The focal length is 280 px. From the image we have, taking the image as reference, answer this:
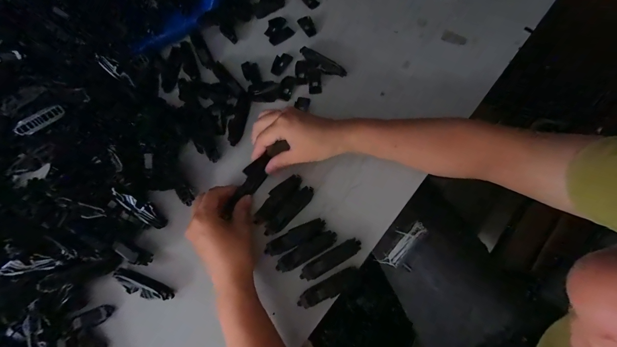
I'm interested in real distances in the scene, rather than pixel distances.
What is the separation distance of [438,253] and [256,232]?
0.28m

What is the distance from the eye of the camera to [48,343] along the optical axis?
320 millimetres

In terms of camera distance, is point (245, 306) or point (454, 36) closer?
point (245, 306)

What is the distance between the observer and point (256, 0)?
47.6 centimetres

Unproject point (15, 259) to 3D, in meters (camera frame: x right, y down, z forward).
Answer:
(-0.352, 0.103, 0.339)

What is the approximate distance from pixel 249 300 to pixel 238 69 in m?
0.33

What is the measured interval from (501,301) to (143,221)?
48.9 cm

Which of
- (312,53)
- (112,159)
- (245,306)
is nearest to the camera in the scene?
(245,306)

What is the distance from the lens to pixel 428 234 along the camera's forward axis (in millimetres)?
444

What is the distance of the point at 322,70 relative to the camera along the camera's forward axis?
0.42 metres

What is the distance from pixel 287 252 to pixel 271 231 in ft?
0.11

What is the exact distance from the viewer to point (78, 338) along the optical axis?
0.33m

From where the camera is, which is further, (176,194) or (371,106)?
(371,106)

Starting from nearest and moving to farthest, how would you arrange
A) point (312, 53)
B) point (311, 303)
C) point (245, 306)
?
point (245, 306) → point (311, 303) → point (312, 53)

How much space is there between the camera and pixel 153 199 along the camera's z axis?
372mm

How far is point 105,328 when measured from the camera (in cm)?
33.6

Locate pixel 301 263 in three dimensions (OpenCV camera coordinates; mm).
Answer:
(-8, 110, 347)

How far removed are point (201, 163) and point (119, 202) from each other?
111 millimetres

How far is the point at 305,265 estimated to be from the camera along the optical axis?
347 mm

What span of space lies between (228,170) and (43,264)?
0.24 metres

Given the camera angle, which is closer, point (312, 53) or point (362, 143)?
point (362, 143)

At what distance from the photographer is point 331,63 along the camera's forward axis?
0.42 meters

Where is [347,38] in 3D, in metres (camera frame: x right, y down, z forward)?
(0.062, -0.213, 0.446)
